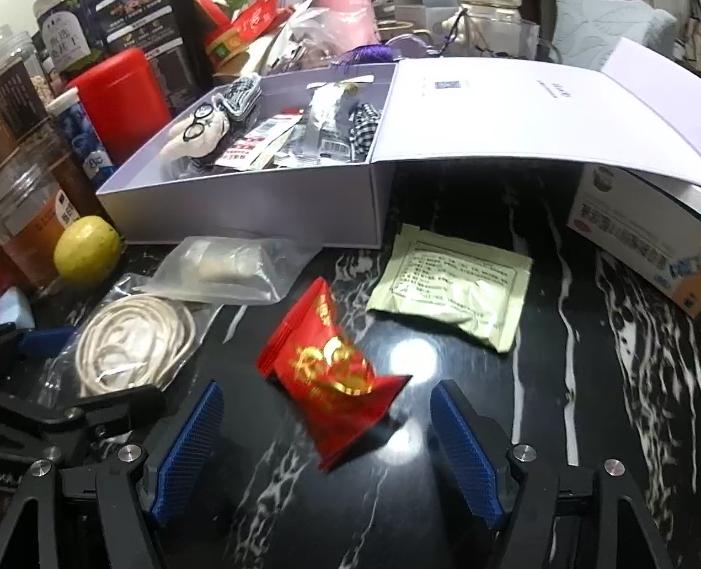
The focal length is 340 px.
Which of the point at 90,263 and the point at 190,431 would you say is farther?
the point at 90,263

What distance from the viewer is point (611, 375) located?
0.427ft

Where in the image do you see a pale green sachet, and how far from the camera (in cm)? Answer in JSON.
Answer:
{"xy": [450, 285], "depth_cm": 17.0}

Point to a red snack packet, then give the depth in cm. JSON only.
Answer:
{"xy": [335, 378], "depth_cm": 11.9}

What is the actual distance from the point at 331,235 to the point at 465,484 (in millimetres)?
156

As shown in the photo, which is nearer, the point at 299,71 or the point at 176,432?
the point at 176,432

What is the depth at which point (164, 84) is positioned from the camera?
0.316m

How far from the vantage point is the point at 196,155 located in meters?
0.264

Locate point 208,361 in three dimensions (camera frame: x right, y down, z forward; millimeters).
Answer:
(-76, 42, 169)

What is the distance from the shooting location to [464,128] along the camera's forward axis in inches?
6.38

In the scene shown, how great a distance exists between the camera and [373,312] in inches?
6.92

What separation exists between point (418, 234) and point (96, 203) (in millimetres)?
312

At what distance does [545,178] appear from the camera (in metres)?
0.234

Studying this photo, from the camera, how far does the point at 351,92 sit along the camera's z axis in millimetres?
272

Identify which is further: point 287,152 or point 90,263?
point 287,152

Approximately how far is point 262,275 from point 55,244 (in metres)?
0.223

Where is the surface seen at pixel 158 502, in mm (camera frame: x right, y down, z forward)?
(-43, 50, 57)

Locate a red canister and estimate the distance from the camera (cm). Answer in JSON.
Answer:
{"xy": [119, 103], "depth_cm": 23.9}

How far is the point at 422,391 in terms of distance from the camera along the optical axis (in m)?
0.145

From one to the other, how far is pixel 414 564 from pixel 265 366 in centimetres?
11.1
